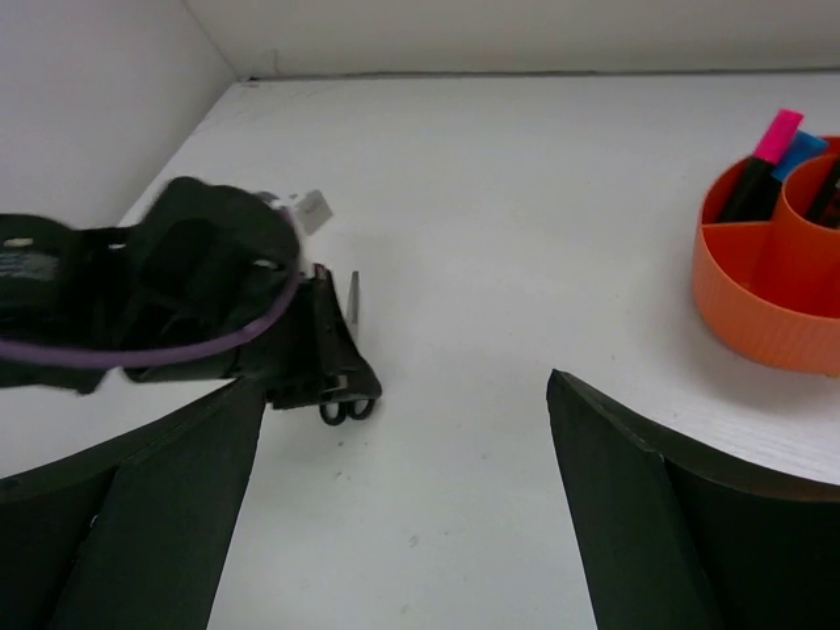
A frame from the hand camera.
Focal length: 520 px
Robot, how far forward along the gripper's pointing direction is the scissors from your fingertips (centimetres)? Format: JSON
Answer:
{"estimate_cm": 14.9}
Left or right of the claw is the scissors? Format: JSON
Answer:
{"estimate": "left"}
